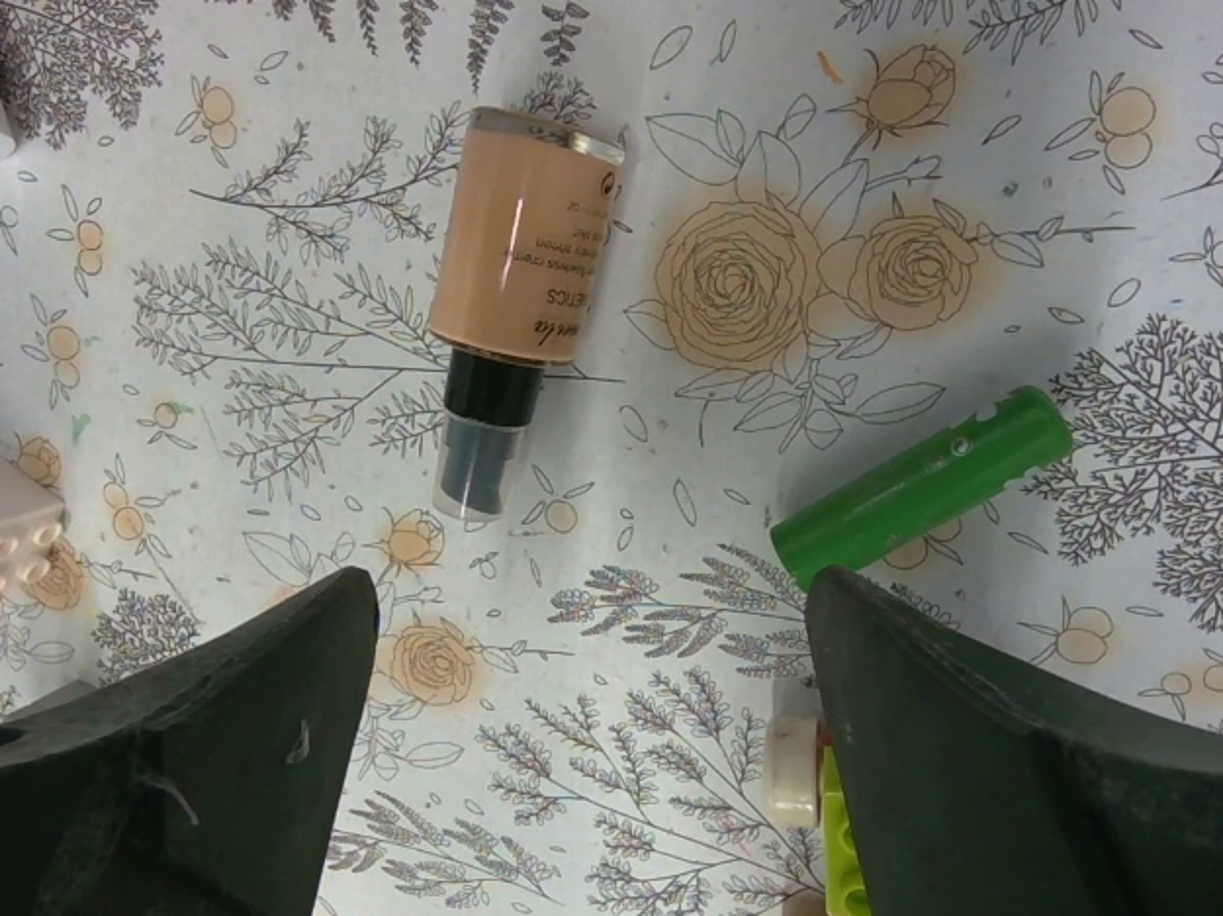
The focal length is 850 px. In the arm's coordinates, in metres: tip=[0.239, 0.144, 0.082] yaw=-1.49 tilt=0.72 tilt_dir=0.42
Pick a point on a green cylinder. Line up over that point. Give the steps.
Green cylinder: at (951, 470)
Going straight down, the gripper lands at: (679, 488)
Error right in the image ≈ 0.064 m
Error up in the image ≈ 0.011 m
Image right, in the arm's axes = (cos(yaw), sin(yaw)) = (cos(-1.49), sin(-1.49)) = (0.081, -0.997)
Image up, in the arm's axes = (-sin(yaw), cos(yaw)) = (0.997, 0.081)
Move = error right × image right + error up × image up = 0.064 × (0.081, -0.997) + 0.011 × (0.997, 0.081) = (0.016, -0.063) m
New position = tip + move = (0.239, 0.144) + (0.016, -0.063) = (0.255, 0.081) m
Length of the move = √(0.016² + (-0.063)²) = 0.065 m
Lined up before moving (within 0.02 m)? 0.065 ≥ 0.02, so no
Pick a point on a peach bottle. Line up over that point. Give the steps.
Peach bottle: at (537, 171)
Going straight down, the gripper lands at: (679, 488)
Error right in the image ≈ -0.024 m
Error up in the image ≈ 0.076 m
Image right, in the arm's axes = (cos(yaw), sin(yaw)) = (cos(-1.49), sin(-1.49)) = (0.081, -0.997)
Image up, in the arm's axes = (-sin(yaw), cos(yaw)) = (0.997, 0.081)
Move = error right × image right + error up × image up = -0.024 × (0.081, -0.997) + 0.076 × (0.997, 0.081) = (0.074, 0.030) m
New position = tip + move = (0.239, 0.144) + (0.074, 0.030) = (0.313, 0.174) m
Length of the move = √(0.074² + 0.030²) = 0.080 m
Lined up before moving (within 0.02 m)? 0.080 ≥ 0.02, so no
